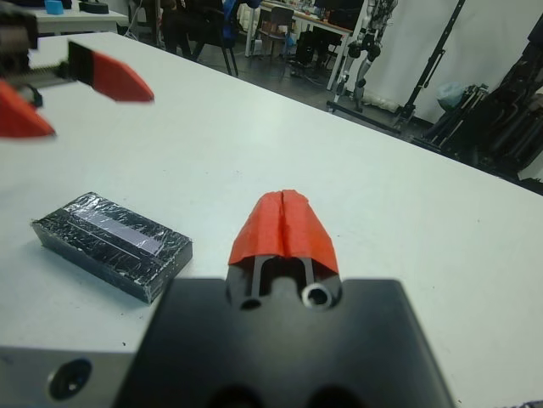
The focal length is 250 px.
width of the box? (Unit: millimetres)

61 millimetres

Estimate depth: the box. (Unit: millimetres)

202 millimetres

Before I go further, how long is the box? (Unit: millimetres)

115 millimetres

